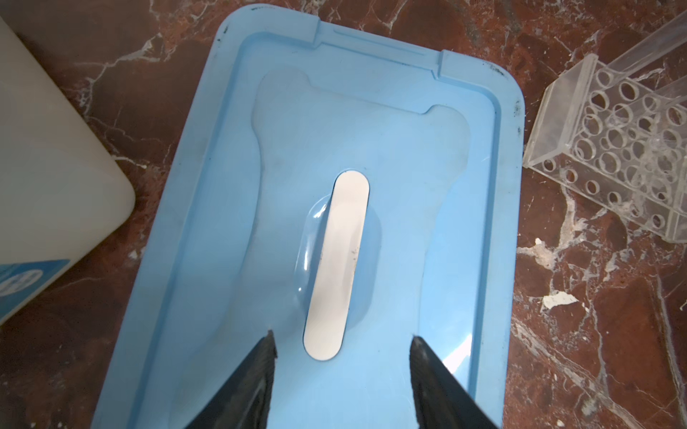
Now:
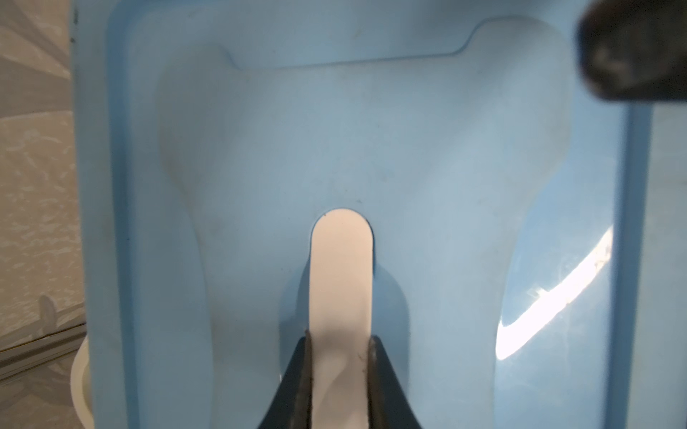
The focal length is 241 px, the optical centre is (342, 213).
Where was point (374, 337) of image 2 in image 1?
moved
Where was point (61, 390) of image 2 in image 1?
out of view
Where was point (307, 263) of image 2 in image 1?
moved
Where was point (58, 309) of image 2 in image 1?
out of view
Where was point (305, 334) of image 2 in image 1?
moved
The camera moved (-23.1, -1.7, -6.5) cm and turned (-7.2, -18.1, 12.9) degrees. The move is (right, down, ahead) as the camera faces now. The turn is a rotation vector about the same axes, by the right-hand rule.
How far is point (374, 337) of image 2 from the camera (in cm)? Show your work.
Match in image 1: it moved, so can't triangulate
Estimated depth ≈ 9.0 cm
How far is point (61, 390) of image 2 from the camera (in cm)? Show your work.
Match in image 1: out of view, so can't triangulate
Estimated depth ≈ 36.6 cm
